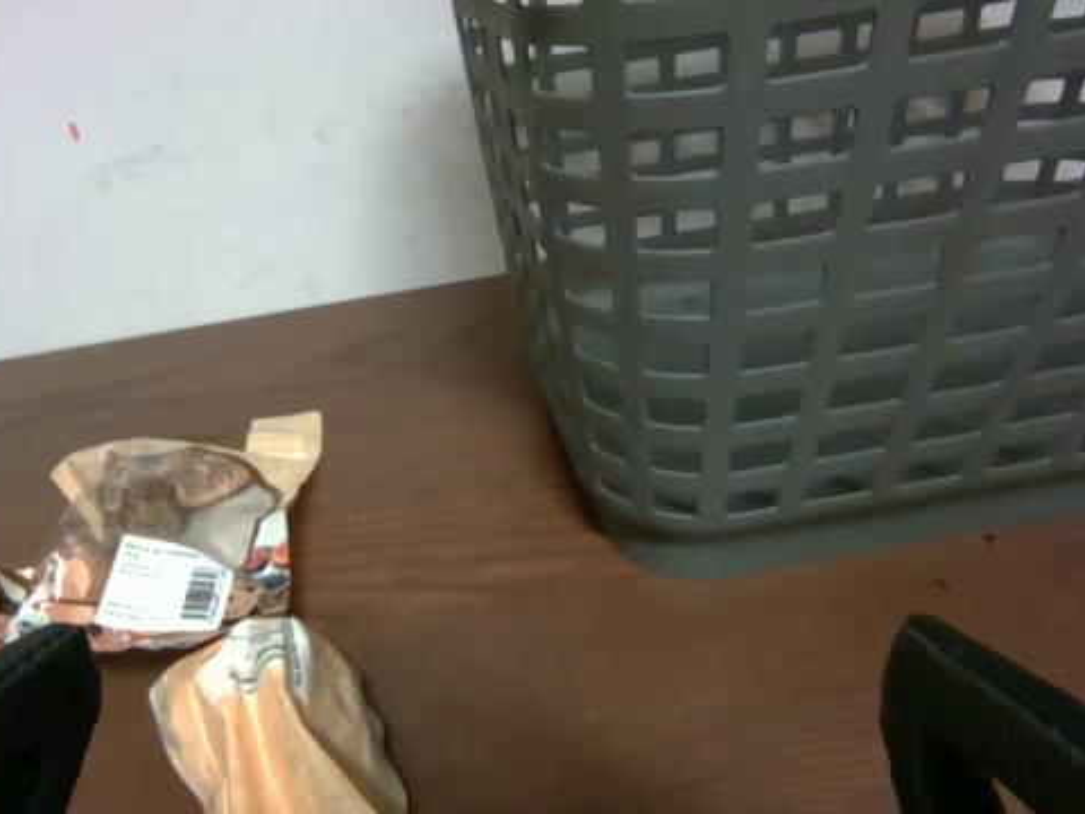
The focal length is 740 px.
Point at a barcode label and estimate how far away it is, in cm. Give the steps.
Pixel: (170, 586)
Edge pixels: (110, 577), (224, 605)
Size in the image = sqrt((224 - 110)^2 + (605 - 577)^2) = 117 px
True size ≈ 4.8 cm
Distance = focal length * true size / size in the image = 740 * 4.8 / 117 = 30.4 cm
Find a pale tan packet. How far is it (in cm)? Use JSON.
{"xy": [270, 726], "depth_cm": 22.0}
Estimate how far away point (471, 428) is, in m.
0.439
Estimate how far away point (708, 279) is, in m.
0.218
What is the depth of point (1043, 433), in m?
0.272
